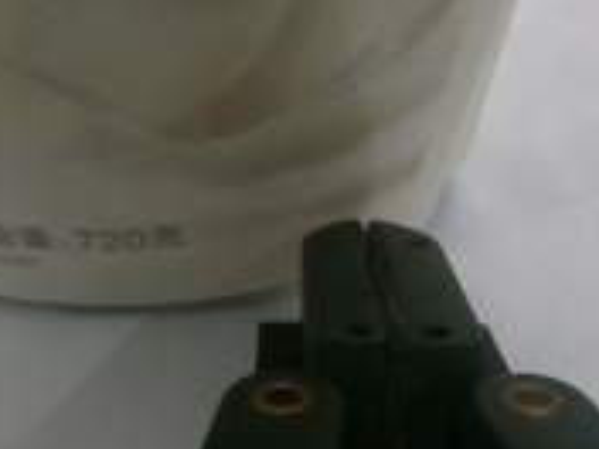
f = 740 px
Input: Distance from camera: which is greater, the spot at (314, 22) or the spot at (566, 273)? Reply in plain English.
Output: Out of the spot at (314, 22) and the spot at (566, 273), the one further from the camera is the spot at (566, 273).
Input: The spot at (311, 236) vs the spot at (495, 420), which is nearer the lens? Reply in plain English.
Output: Of the spot at (311, 236) and the spot at (495, 420), the one in front from the camera's view is the spot at (495, 420).
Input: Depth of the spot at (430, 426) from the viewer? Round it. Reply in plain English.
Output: The distance between the lens and the spot at (430, 426) is 3 inches.
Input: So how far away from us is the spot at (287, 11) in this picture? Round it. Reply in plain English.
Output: The estimated depth of the spot at (287, 11) from the camera is 3 inches.
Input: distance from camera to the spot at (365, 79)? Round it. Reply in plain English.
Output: From where the picture was taken, the spot at (365, 79) is about 3 inches away.
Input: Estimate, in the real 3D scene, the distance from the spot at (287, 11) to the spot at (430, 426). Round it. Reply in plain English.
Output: Taking depth into account, the spot at (287, 11) and the spot at (430, 426) are 2 inches apart.
